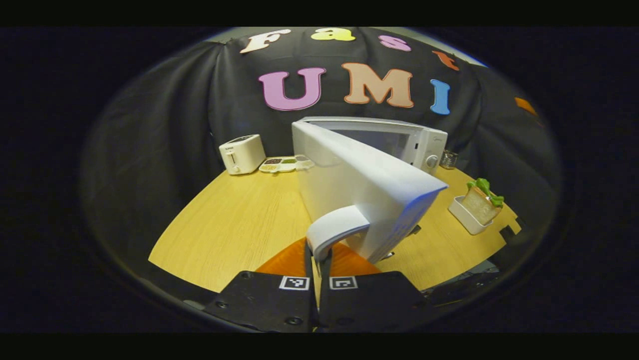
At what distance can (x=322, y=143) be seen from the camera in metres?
0.167

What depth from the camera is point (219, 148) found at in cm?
53.4

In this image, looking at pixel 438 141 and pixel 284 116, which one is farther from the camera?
pixel 284 116

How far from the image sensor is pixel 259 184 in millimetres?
510

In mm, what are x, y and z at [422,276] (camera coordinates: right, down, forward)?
(179, 183, 189)

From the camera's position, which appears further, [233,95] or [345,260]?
[233,95]

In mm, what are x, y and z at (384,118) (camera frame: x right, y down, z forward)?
(319, -367, 680)

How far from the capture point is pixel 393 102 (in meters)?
0.621

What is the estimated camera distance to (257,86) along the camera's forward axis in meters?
0.565

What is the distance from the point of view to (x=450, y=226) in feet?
0.963

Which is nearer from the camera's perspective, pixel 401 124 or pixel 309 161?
pixel 309 161

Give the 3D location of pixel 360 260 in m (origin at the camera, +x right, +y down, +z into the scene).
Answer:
(0.029, 0.061, 0.099)

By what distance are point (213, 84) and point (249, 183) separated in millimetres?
625

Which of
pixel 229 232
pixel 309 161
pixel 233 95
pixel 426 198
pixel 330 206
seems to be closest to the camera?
pixel 426 198

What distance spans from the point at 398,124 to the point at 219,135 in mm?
806

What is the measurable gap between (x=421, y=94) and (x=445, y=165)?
435 millimetres

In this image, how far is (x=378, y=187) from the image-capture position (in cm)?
8.8

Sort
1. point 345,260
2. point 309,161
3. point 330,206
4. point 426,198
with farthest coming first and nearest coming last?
point 309,161 → point 330,206 → point 345,260 → point 426,198

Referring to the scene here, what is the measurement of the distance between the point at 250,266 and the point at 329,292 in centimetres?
24.1

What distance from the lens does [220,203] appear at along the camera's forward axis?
40.7cm

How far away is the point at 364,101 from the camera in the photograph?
0.628m

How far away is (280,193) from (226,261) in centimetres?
26.8

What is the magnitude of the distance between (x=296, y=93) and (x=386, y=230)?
0.727m
